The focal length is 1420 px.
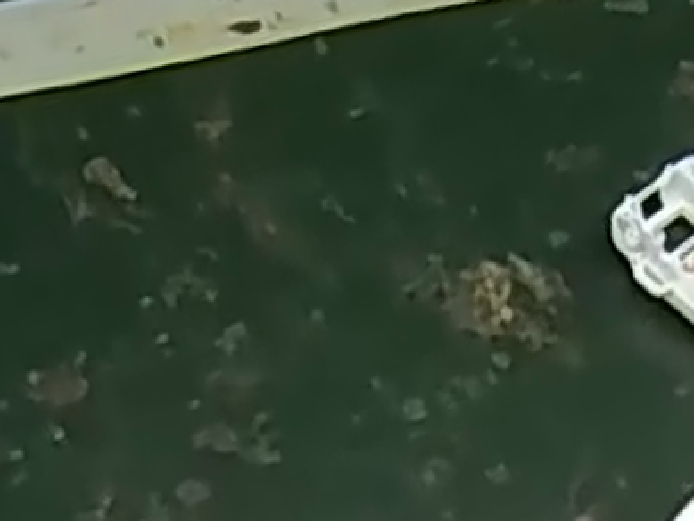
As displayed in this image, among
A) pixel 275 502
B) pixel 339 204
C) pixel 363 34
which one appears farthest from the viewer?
pixel 363 34

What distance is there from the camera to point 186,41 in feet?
1.488

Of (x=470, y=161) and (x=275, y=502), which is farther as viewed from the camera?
(x=470, y=161)

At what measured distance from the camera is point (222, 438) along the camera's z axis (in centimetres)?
37.0

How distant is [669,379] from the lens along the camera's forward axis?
37.8 cm

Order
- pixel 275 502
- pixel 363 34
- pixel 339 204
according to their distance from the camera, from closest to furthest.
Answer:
pixel 275 502, pixel 339 204, pixel 363 34

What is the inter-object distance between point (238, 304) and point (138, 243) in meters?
0.036

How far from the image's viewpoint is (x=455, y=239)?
406 millimetres

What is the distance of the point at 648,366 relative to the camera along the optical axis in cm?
38.0

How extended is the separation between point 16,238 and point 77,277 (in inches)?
0.88

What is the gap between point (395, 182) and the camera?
418mm

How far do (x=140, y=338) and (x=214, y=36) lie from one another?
113 millimetres

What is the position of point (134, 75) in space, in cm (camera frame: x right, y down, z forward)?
(-6.5, -5.7, 44.6)

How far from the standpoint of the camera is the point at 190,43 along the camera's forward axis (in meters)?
0.452

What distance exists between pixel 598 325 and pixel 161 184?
0.133 metres

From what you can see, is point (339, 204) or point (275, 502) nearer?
point (275, 502)

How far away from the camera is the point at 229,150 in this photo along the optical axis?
426 mm

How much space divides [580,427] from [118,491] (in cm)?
11.8

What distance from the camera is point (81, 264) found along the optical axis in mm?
404

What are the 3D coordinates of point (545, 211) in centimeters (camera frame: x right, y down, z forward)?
(5.8, -1.4, 41.2)

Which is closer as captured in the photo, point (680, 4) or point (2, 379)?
point (2, 379)

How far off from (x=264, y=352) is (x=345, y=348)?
0.070 feet

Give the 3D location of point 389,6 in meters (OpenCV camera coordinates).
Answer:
(0.014, -0.083, 0.461)
